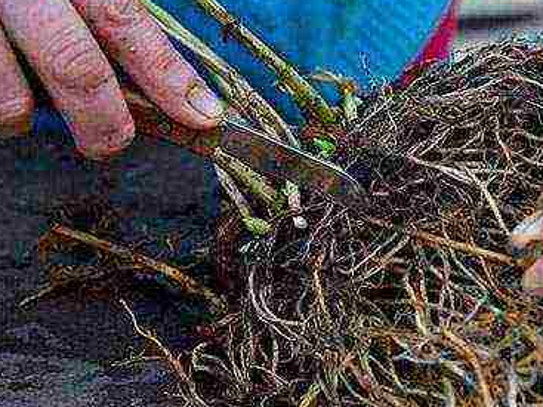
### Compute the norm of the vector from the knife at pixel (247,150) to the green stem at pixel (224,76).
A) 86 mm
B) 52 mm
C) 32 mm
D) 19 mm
A

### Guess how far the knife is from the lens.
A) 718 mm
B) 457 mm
A

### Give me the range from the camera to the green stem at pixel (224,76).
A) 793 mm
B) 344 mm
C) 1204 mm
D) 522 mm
A

